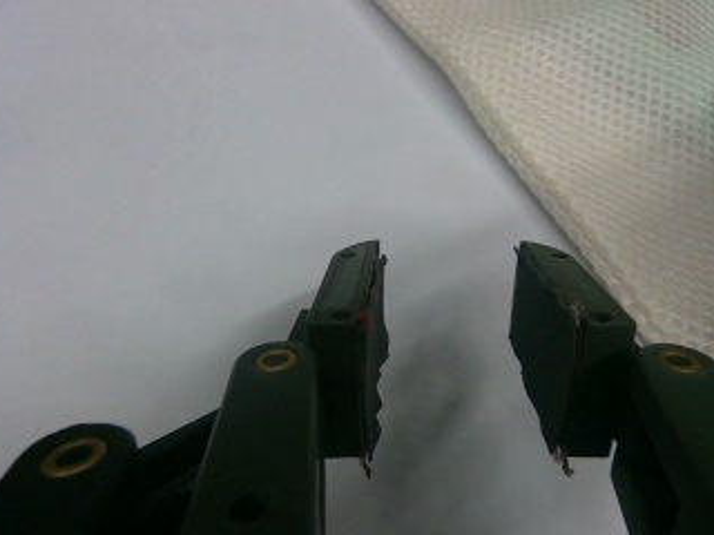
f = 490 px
<question>Find the distance between the spot at pixel (x=333, y=208) and the camera. I need it in centimetres.</question>
<answer>15.0</answer>
<question>Is the spot at pixel (x=342, y=380) nearer the camera than the spot at pixel (x=32, y=429) is?</question>
<answer>yes</answer>
<question>Depth of the spot at pixel (x=23, y=163) from the viewer? I need it in centimetres.</question>
<answer>16.1</answer>
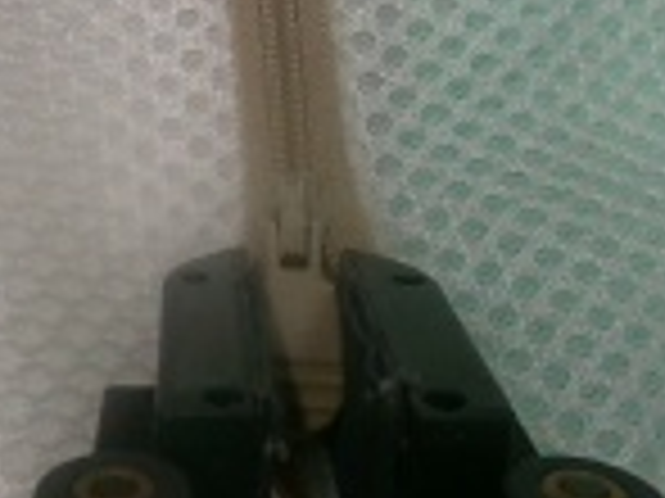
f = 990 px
<question>Find the distance between the spot at pixel (x=413, y=201) and the camera. I need it in centimetres.</question>
<answer>11.4</answer>
<question>Is the spot at pixel (x=160, y=165) nearer the camera than the spot at pixel (x=119, y=423) is?</question>
<answer>no</answer>
<question>Depth of the spot at pixel (x=436, y=110) from the viewer? I need it in centimetres.</question>
<answer>12.3</answer>
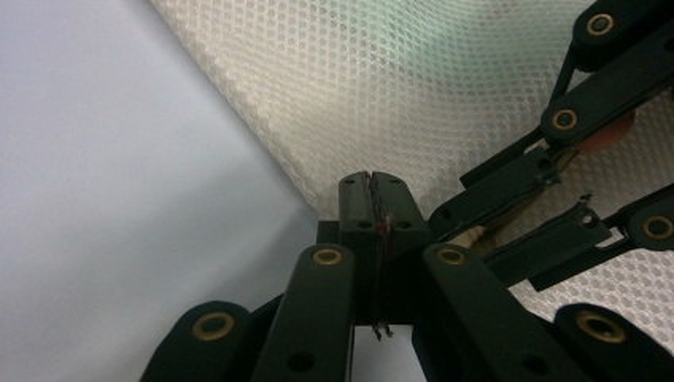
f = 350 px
<question>Find the distance between the spot at pixel (x=608, y=50) and the camera. I need it in centimetres.</question>
<answer>8.5</answer>
<question>Is the spot at pixel (x=213, y=288) nearer the camera than the spot at pixel (x=417, y=113) is?</question>
<answer>yes</answer>
<question>Depth of the spot at pixel (x=539, y=182) from the viewer? I need it in centimetres.</question>
<answer>8.6</answer>
